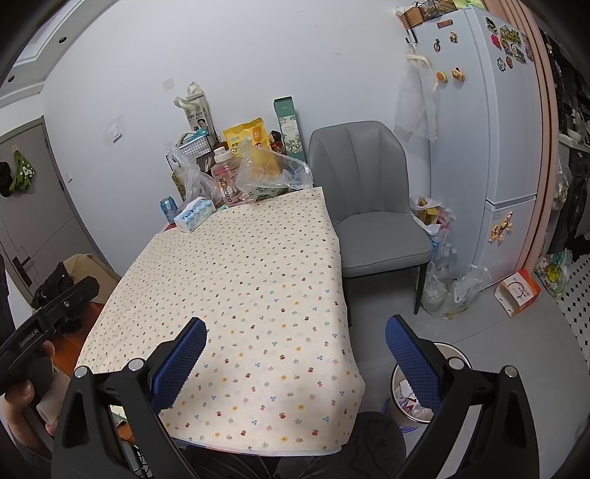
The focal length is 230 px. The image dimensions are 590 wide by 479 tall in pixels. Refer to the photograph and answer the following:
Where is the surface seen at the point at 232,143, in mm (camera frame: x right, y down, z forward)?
(-275, -487, 896)

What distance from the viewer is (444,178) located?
0.990 metres

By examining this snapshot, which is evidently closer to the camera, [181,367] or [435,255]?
[181,367]

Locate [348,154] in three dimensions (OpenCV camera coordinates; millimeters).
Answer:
(262, -480, 1013)

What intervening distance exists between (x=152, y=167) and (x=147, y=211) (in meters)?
0.323

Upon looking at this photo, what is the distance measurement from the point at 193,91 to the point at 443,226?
4.918ft

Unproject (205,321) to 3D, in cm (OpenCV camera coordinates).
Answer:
(-16.8, 12.9, 38.8)

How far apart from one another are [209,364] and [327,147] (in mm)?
1019

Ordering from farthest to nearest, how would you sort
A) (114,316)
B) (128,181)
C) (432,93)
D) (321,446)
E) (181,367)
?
(128,181) → (432,93) → (114,316) → (321,446) → (181,367)

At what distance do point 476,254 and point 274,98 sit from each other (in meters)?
1.277

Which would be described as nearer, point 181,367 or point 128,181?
point 181,367

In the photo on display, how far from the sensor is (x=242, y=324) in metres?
0.363

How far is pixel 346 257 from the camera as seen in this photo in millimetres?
891

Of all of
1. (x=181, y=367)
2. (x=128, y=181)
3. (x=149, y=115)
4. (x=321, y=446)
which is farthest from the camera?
(x=128, y=181)

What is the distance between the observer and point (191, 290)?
1.548 feet

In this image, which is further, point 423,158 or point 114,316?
point 423,158

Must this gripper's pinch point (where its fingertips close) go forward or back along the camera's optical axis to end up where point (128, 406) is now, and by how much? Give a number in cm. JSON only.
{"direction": "back", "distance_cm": 8.6}

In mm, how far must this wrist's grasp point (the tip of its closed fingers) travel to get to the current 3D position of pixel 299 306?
243

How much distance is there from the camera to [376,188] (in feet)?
3.463

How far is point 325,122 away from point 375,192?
17.50 inches

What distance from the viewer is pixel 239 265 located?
0.505 meters

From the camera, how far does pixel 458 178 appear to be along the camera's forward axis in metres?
0.866

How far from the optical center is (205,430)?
0.717 feet

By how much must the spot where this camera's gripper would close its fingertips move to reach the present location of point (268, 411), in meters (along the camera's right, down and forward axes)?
(-0.035, 0.164, 0.105)

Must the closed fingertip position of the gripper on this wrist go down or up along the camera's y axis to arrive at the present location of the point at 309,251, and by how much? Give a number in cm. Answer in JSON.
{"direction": "up", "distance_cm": 3.9}

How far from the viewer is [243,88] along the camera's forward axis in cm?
90.1

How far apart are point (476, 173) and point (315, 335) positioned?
0.987 metres
